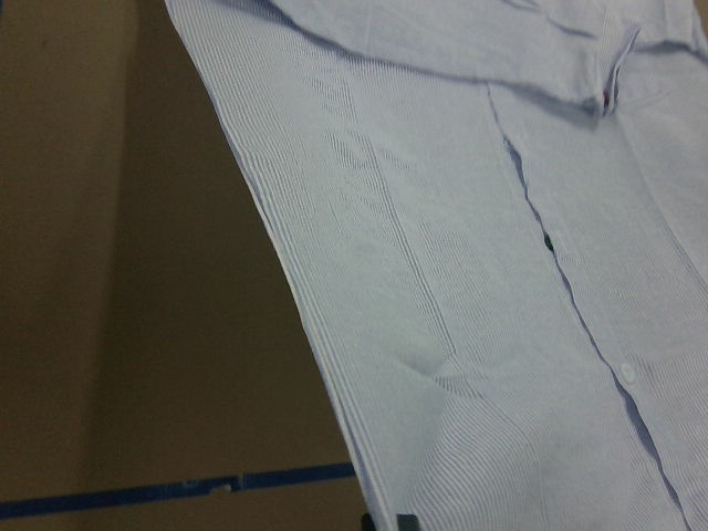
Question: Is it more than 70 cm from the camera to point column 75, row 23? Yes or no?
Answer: no

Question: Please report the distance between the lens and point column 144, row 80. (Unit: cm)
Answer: 34.2

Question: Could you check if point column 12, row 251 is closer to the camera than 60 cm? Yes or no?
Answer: yes

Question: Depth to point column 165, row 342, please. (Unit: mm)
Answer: 318

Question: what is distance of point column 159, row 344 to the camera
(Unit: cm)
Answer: 31.7

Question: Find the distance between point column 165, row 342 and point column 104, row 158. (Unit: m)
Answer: 0.123

